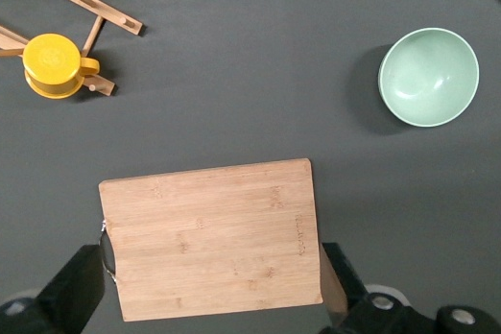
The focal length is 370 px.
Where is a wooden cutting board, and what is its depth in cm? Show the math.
Pixel: (221, 240)
Opposite edges: (113, 251), (316, 230)
Size in pixels = √((316 - 113)² + (251 - 230)²) = 204 px
Actual size ≈ 32.4 cm
Distance = focal length × actual size / size in pixels = 370 × 32.4 / 204 = 58.8 cm
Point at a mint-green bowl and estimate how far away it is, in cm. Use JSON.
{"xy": [428, 75], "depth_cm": 54.7}
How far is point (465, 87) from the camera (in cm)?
51.9
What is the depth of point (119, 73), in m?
0.567
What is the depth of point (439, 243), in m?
0.591
